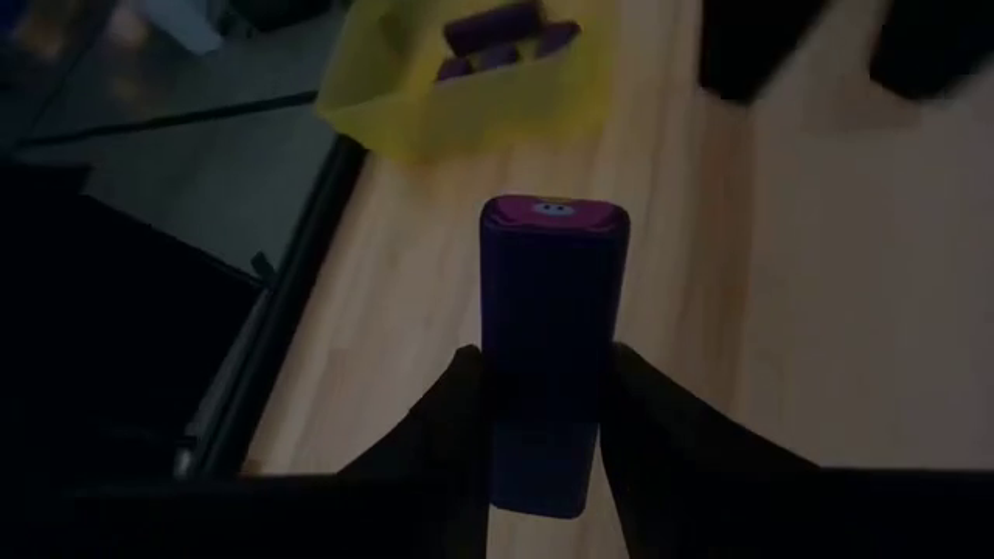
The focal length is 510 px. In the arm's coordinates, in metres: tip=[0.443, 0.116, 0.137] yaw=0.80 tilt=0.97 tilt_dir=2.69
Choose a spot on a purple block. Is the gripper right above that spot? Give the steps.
Purple block: at (547, 336)
Going straight down, the gripper lands at: (546, 371)
Error right in the picture ≈ 0.008 m
Error up in the picture ≈ -0.001 m
Picture right, in the arm's axes = (cos(yaw), sin(yaw)) = (cos(0.80), sin(0.80)) = (0.697, 0.717)
Picture up, in the arm's axes = (-sin(yaw), cos(yaw)) = (-0.717, 0.697)
Move = error right * picture right + error up * picture up = 0.008 * (0.697, 0.717) + (-0.001) * (-0.717, 0.697) = (0.006, 0.005) m
Target = tip + move = (0.443, 0.116) + (0.006, 0.005) = (0.449, 0.121) m
Distance to move = sqrt(0.006^2 + 0.005^2) = 0.008 m
Lined up (within 0.02 m)? 0.008 < 0.02, so yes
